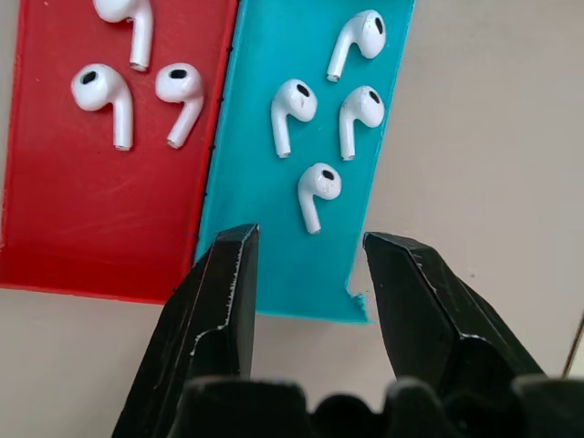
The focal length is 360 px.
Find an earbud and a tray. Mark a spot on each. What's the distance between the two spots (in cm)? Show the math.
Earbud: at (98, 86), depth ~ 12.1 cm
Tray: at (100, 221), depth ~ 13.8 cm
Offset in the image plane ~ 4.7 cm
Depth offset = 13.8 - 12.1 = 1.7 cm
Straight-line distance = sqrt(offset in the image plane**2 + depth offset**2) = sqrt(4.7**2 + 1.7**2) = 5.0 cm
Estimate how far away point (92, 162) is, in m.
0.135
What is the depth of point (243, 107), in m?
0.142
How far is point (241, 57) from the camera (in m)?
0.138
